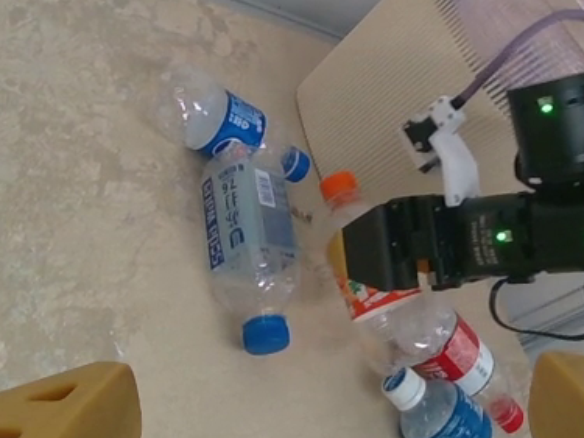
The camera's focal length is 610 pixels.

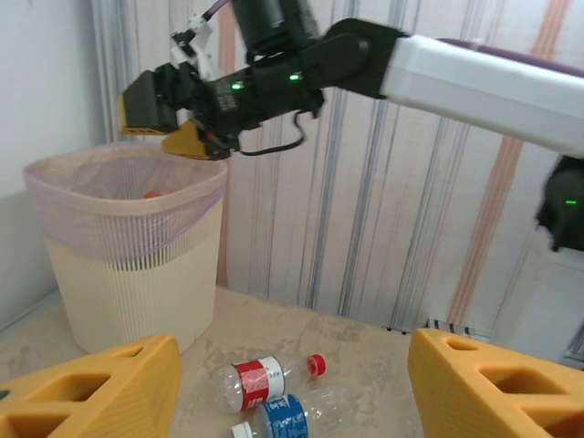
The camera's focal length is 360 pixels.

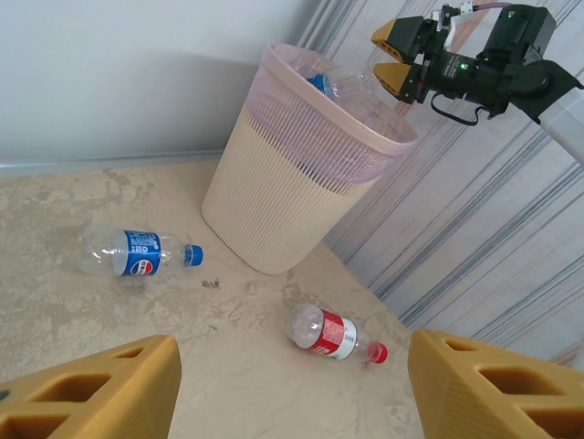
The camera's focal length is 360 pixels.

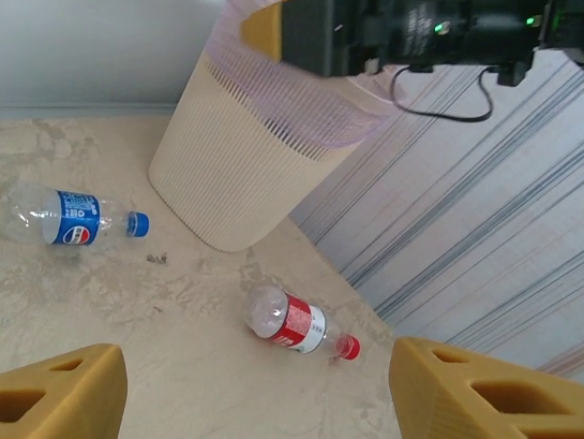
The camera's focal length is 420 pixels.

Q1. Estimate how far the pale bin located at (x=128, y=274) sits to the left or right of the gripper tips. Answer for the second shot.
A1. That's 21.3 centimetres to the left.

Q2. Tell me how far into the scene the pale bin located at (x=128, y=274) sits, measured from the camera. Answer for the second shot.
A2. Looks like 46.3 centimetres.

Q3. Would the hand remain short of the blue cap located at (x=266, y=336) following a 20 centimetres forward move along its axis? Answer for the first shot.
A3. yes

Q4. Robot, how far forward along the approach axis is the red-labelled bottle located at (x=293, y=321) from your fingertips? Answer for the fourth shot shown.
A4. 31.4 centimetres from the fingertips.

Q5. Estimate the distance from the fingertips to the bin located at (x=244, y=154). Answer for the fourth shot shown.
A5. Close to 40.6 centimetres.

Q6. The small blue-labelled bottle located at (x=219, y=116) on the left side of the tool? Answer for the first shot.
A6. yes

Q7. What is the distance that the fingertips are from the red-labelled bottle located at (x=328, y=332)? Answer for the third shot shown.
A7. That's about 41.7 centimetres.

